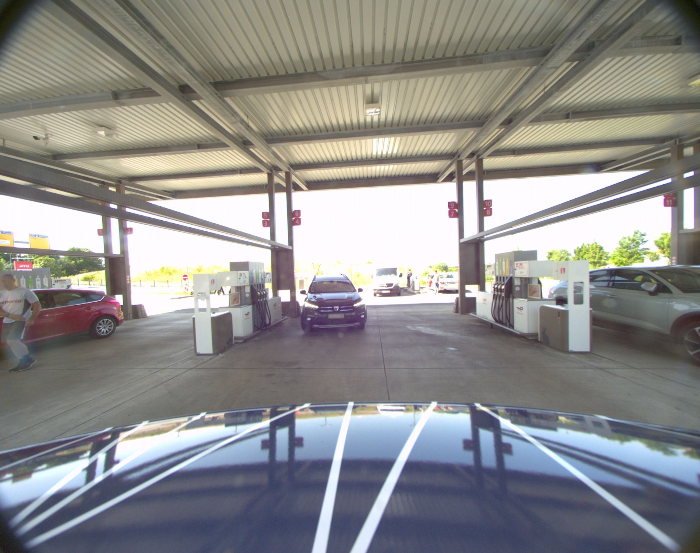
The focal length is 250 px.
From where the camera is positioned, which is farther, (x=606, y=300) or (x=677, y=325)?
(x=606, y=300)

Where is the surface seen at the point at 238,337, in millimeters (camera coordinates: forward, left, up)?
(5792, 2665, -1374)

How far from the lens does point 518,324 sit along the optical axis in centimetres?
555

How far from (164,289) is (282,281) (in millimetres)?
37299

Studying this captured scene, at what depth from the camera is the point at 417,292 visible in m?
18.9

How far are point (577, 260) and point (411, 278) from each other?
2867cm

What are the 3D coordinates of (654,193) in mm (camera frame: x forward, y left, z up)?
(2702, -3331, 942)

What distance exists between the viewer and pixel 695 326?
3558mm

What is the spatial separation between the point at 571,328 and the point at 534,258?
1.95 metres

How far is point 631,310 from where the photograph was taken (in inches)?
178

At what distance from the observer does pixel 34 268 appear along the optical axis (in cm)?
2300

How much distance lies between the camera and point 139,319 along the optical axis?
1042cm

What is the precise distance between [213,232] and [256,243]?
177cm

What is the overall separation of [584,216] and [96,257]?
1391 cm

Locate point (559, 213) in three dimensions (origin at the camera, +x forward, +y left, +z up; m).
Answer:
(4.03, -3.41, 1.07)

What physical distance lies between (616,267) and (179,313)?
49.1 m

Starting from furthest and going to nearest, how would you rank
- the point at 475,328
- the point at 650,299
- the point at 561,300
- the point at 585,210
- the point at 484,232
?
1. the point at 484,232
2. the point at 475,328
3. the point at 561,300
4. the point at 650,299
5. the point at 585,210

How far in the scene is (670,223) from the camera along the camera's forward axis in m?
8.26

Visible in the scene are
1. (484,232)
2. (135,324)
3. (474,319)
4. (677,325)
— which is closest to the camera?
(677,325)

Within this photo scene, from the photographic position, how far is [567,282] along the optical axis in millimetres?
4305

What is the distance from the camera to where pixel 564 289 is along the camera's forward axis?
4339 millimetres

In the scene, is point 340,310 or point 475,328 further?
point 475,328
